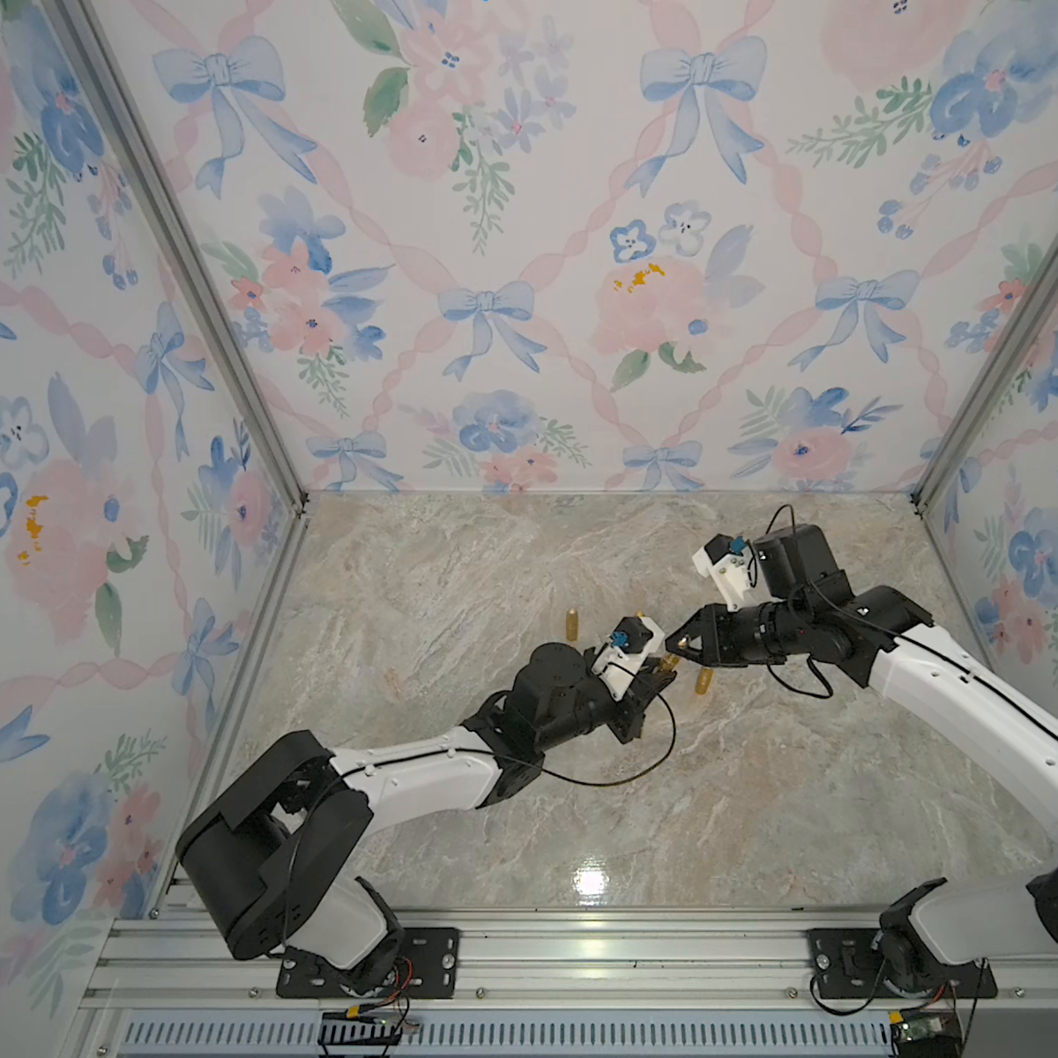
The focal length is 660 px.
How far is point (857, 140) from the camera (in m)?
0.82
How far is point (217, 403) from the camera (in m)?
1.03
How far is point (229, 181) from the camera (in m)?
0.85
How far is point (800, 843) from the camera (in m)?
0.85
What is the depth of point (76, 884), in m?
0.72
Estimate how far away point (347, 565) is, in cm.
113.4
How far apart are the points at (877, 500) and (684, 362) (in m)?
0.47
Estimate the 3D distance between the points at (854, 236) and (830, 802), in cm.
77.1
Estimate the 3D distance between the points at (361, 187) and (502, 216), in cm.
18.5
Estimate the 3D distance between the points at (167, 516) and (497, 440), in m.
0.53
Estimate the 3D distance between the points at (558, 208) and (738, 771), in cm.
80.1
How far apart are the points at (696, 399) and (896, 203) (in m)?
0.38
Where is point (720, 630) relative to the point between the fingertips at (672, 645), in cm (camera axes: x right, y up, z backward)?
3.7, 2.8, 9.5
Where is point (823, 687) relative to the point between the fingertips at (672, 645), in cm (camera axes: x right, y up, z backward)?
13.3, -2.6, 12.7
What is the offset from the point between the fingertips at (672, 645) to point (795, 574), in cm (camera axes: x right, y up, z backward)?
9.4, 8.9, 16.0
